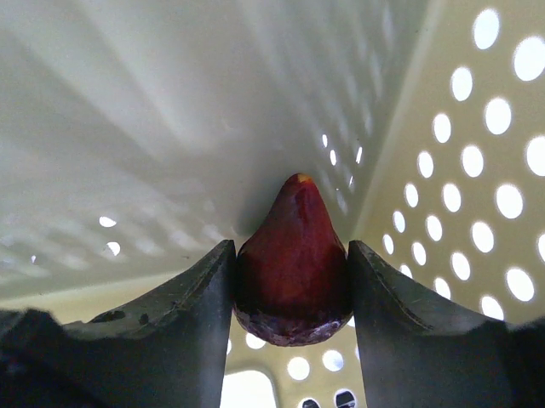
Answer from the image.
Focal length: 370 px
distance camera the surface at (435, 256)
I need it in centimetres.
12.7cm
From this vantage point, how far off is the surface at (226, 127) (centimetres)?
11.8cm
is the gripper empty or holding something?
it's holding something between its two fingers.
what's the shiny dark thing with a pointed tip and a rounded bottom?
it looks like a dark red fruit or vegetable, possibly a toy one.
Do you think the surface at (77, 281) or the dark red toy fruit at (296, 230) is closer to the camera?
The dark red toy fruit at (296, 230)
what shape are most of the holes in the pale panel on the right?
they're round or oval.
